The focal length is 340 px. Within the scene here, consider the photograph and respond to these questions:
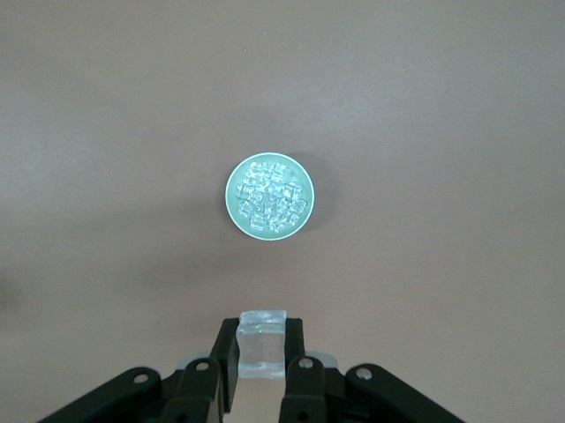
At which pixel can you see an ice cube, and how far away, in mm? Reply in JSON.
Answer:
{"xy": [263, 344], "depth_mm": 142}

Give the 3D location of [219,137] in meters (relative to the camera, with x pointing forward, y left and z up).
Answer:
(0.550, 0.105, 0.122)

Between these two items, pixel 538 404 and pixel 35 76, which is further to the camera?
pixel 538 404

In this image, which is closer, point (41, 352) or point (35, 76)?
point (35, 76)

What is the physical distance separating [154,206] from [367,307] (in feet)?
1.341

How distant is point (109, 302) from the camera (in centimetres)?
60.6

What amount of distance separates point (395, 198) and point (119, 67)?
0.488 m

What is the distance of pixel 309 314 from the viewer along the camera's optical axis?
0.606 m

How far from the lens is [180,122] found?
54.6 cm

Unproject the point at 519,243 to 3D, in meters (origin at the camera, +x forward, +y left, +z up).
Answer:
(0.578, -0.401, -0.053)

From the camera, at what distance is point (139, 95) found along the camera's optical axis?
1.767ft

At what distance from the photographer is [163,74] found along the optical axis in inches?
20.95

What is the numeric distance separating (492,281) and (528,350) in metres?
0.156

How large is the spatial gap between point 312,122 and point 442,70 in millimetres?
216

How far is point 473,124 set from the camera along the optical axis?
1.778 ft

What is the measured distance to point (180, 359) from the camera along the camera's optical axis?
625mm

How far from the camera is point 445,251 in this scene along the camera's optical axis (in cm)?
58.2
